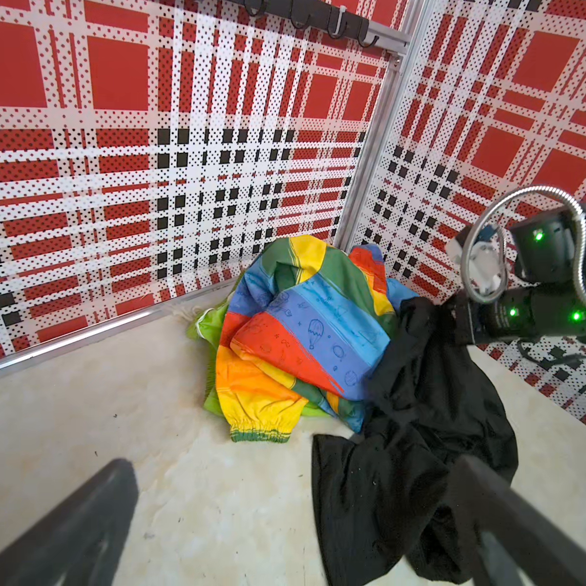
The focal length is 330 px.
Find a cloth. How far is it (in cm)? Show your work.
Position in the image: (309, 320)
Opposite edges: (221, 330), (381, 355)
Apparent size = sqrt((381 - 221)^2 + (355 - 330)^2) = 162 px
True size: about 22.8 cm
Distance from the camera = focal length * true size / apparent size = 330 * 22.8 / 162 = 46.4 cm
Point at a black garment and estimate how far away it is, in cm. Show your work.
Position in the image: (437, 418)
Opposite edges: (313, 444), (514, 437)
Apparent size = sqrt((514 - 313)^2 + (444 - 437)^2) = 201 px
True size: about 27.4 cm
Distance from the camera = focal length * true size / apparent size = 330 * 27.4 / 201 = 45.0 cm
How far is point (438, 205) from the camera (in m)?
0.739
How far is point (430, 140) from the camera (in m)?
0.715
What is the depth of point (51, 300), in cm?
50.0
